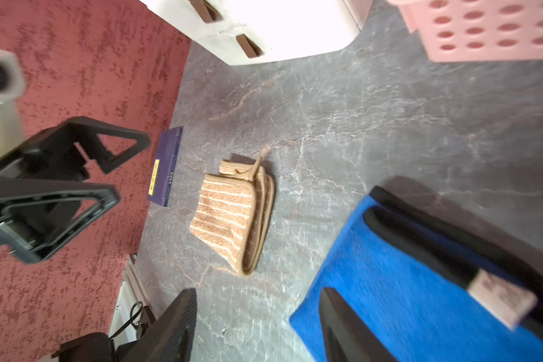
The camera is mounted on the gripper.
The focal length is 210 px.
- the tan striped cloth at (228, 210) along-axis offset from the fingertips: 0.198 m
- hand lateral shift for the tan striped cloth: 0.042 m to the left
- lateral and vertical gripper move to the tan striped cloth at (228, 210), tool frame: 0.042 m to the left / 0.088 m down
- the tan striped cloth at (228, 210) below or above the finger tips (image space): above
